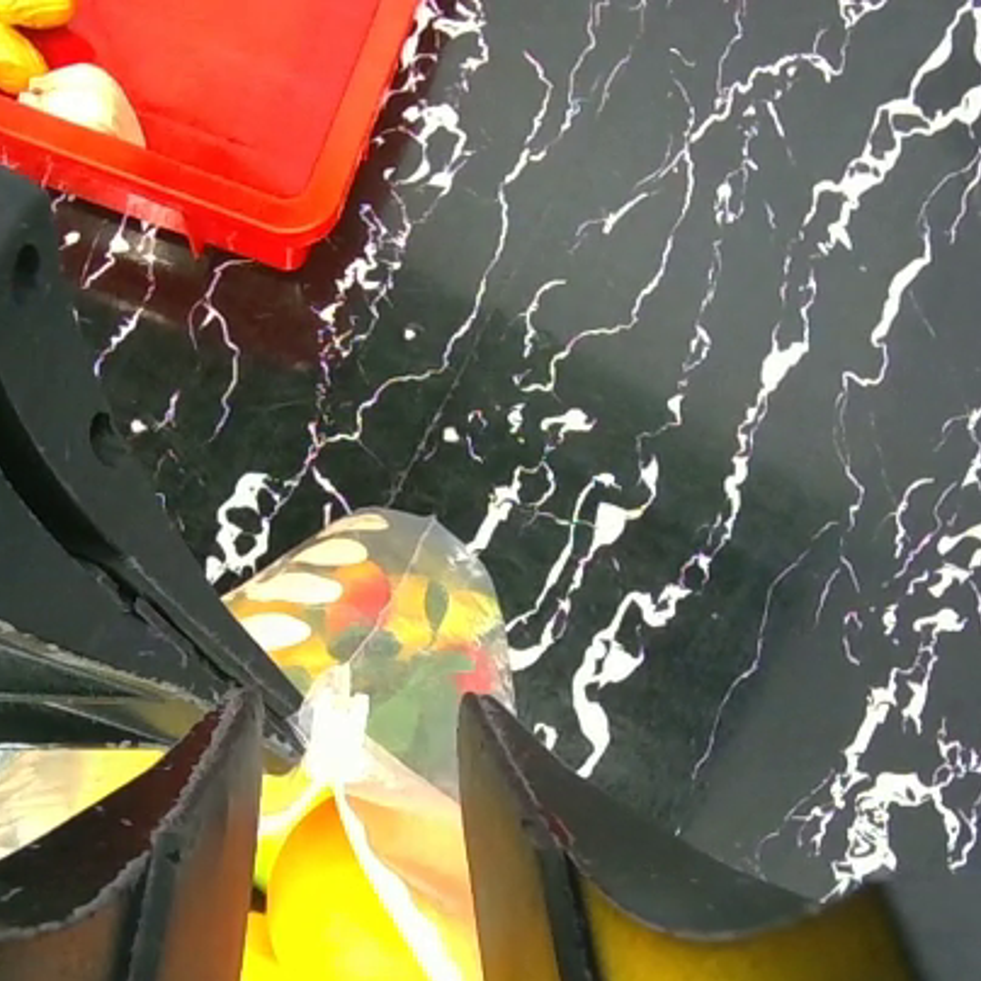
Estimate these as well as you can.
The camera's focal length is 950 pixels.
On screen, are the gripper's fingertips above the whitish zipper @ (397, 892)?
Yes.
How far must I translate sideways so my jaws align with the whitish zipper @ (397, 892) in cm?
0.7 cm right.
